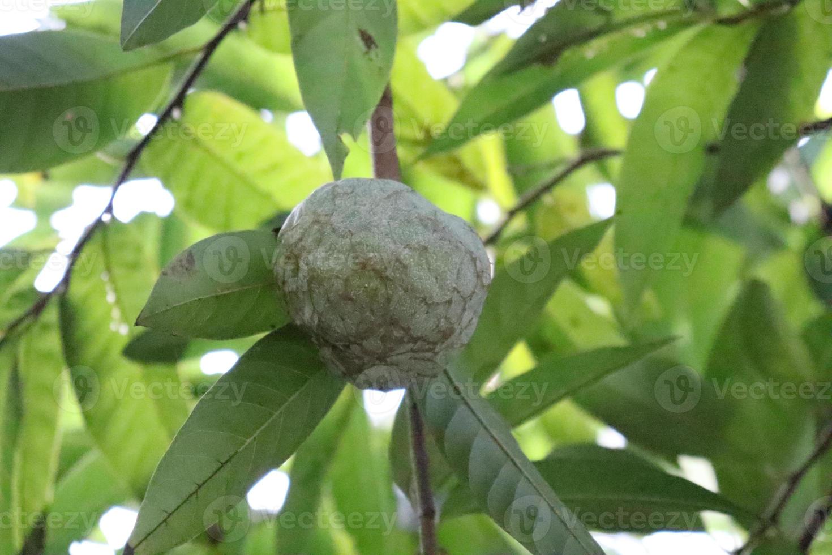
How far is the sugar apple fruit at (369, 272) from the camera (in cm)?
91.9
